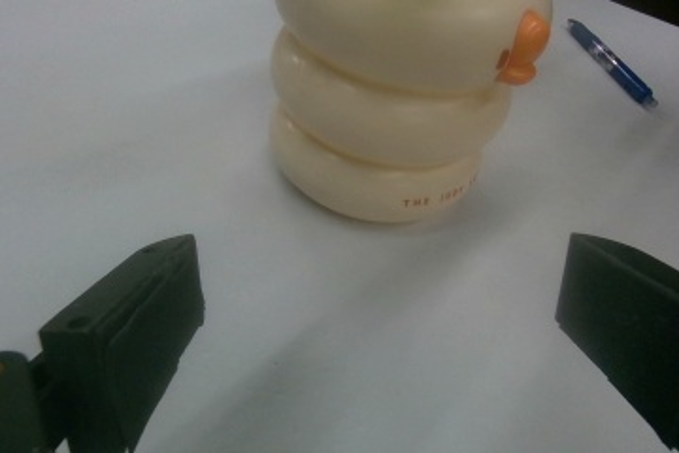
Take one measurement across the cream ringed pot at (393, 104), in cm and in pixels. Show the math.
Physical size: about 9.7 cm
Opposite edges: (274, 111), (508, 111)
Size in pixels = 508 - 274 = 234 px
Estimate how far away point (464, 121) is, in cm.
14.8
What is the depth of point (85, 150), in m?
0.192
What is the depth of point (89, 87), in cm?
22.4
